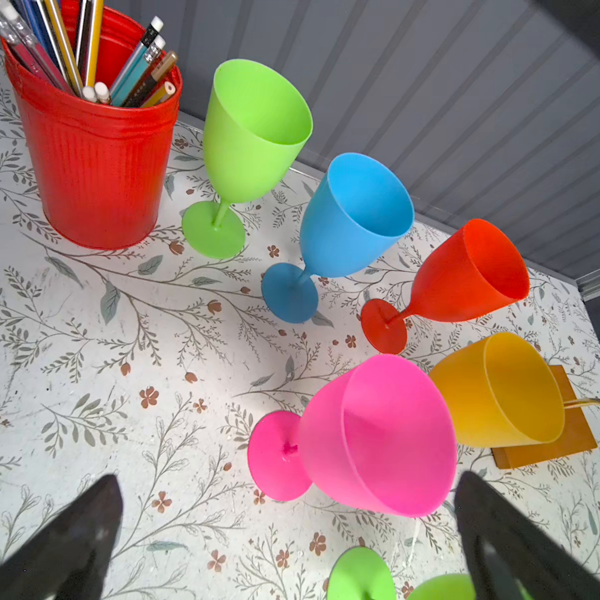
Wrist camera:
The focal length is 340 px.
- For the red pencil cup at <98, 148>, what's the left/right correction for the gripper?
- Left by 0.129m
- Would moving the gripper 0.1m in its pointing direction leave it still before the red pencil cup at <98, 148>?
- Yes
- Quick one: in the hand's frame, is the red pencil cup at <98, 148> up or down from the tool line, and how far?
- Up by 0.071m
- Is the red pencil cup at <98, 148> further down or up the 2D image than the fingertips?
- Up
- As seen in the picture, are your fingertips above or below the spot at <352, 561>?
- Above
